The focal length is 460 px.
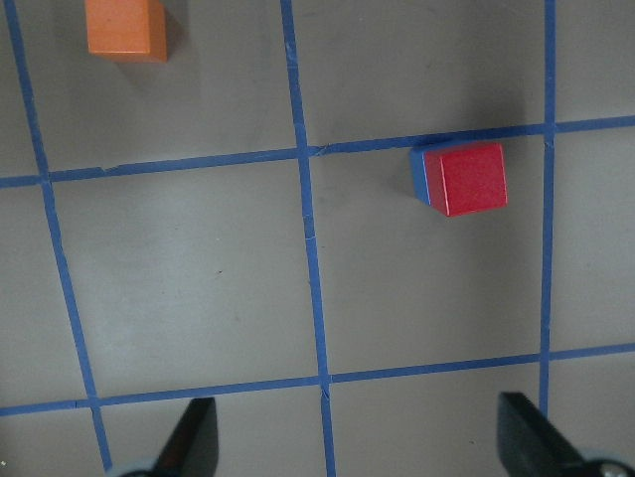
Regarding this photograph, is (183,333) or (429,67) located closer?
(429,67)

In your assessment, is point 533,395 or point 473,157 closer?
point 473,157

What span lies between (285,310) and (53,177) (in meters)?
0.258

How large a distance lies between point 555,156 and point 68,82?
18.21 inches

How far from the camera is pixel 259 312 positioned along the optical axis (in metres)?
0.475

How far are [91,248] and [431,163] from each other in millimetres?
333

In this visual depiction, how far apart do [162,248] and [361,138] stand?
0.222 meters

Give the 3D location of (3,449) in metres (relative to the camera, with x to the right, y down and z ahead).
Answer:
(-0.345, 0.232, 0.504)

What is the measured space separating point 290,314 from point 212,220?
125 mm

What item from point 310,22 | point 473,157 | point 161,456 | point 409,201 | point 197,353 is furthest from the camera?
point 197,353

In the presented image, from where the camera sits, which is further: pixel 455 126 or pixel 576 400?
pixel 576 400

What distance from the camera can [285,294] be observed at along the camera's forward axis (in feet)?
1.547

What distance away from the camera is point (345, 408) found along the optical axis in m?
0.503

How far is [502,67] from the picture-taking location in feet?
1.401

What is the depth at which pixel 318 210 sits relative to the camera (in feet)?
1.486

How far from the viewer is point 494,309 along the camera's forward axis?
0.481 metres

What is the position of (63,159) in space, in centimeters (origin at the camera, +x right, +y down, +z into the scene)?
(-24.0, -7.4, 43.6)

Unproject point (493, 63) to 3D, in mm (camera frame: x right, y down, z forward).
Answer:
(163, -162, 426)

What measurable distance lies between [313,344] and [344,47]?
11.56 inches

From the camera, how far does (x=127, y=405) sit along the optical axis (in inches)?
19.52

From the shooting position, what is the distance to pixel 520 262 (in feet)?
1.544

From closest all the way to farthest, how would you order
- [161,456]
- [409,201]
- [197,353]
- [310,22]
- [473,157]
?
[161,456] < [473,157] < [310,22] < [409,201] < [197,353]

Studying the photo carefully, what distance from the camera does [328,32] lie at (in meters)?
0.417
